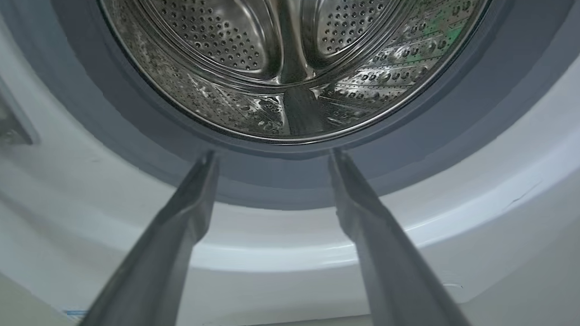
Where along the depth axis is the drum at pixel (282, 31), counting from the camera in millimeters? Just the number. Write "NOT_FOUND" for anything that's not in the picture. 517
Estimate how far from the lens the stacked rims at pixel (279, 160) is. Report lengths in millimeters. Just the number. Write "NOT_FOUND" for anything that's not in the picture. NOT_FOUND
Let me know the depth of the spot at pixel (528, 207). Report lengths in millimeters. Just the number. 268
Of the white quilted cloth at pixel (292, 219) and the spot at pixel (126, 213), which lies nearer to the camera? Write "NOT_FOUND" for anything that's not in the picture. NOT_FOUND
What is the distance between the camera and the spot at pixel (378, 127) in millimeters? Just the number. 290
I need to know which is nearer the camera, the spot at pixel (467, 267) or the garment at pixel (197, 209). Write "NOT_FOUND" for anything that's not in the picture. NOT_FOUND
